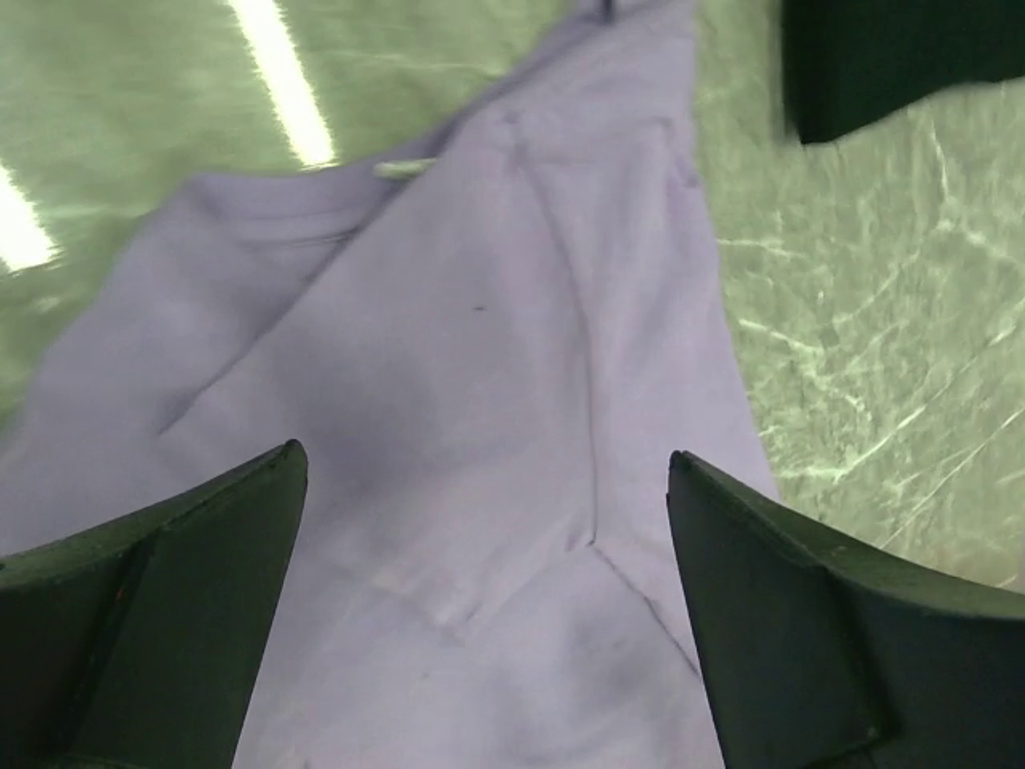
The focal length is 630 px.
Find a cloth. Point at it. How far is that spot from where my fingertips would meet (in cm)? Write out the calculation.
Where the fingertips would meet: pixel (485, 463), depth ≈ 14.9 cm
Cloth: pixel (486, 340), depth ≈ 28.8 cm
Ahead = object depth - fingertip depth = 28.8 - 14.9 = 13.9 cm
Right of the fingertips ≈ -0.5 cm
Down from the fingertips ≈ -4.0 cm
Straight-line distance = √(ahead² + right² + down²) = √(13.9² + (-0.5)² + (-4.0)²) = 14.5 cm
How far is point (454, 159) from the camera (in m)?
0.255
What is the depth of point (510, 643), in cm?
35.7
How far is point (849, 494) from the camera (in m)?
0.468
